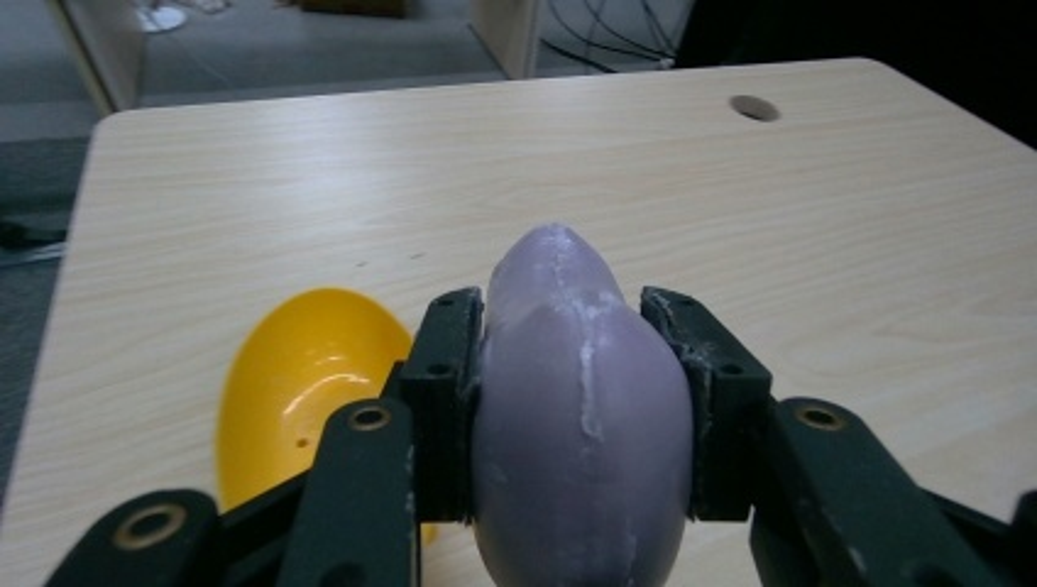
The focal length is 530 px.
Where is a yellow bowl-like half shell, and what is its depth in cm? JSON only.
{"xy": [304, 377], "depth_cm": 22.5}
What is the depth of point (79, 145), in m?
1.349
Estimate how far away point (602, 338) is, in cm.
7.1
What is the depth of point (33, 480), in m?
0.215
